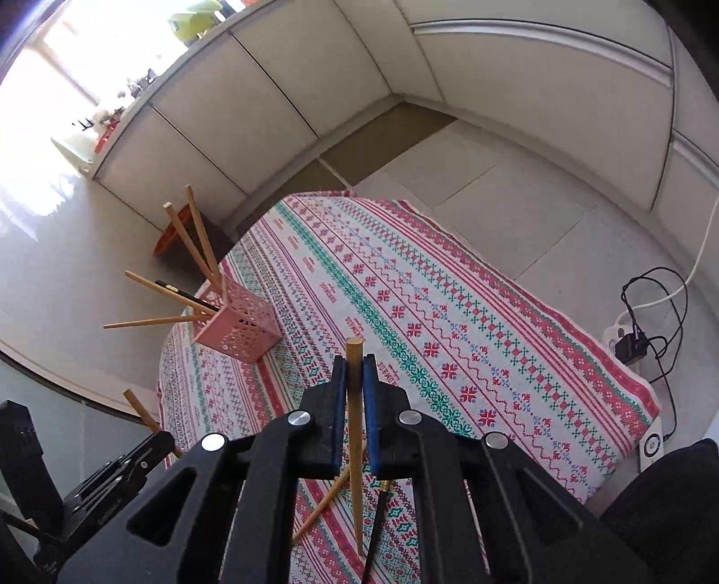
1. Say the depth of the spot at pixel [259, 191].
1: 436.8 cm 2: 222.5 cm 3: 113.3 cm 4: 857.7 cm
3
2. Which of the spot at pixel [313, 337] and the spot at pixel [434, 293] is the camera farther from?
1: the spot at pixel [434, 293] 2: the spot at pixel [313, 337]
2
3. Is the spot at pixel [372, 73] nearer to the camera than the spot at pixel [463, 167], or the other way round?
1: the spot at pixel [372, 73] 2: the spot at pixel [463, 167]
2
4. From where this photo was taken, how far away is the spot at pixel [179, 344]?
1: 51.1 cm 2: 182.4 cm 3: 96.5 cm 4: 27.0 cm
1
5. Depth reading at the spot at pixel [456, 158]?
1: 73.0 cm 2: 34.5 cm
1
